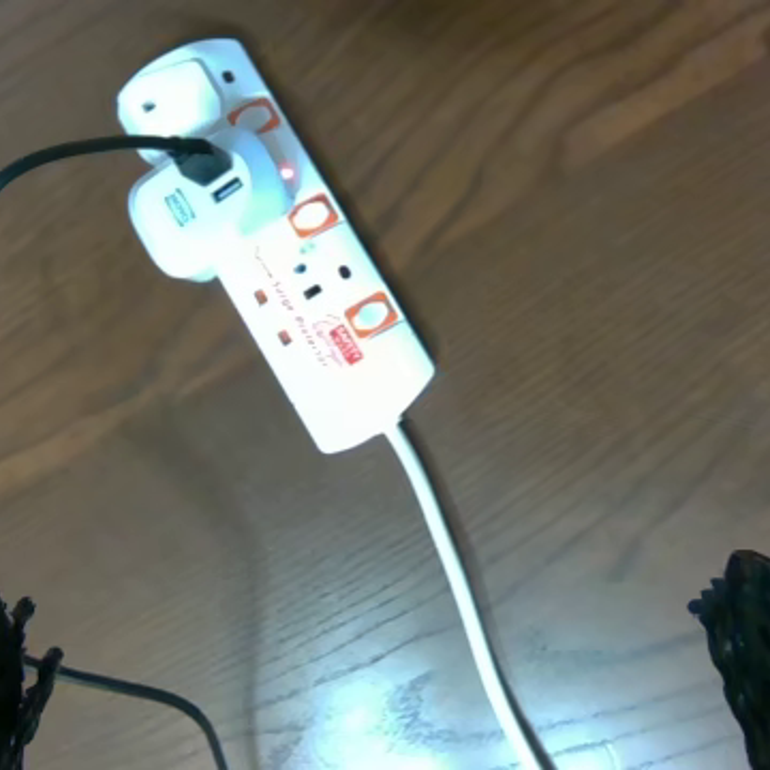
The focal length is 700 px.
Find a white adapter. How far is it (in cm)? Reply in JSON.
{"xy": [253, 232], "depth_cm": 30.4}
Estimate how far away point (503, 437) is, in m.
0.33
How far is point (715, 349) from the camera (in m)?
0.32
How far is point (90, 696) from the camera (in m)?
0.37
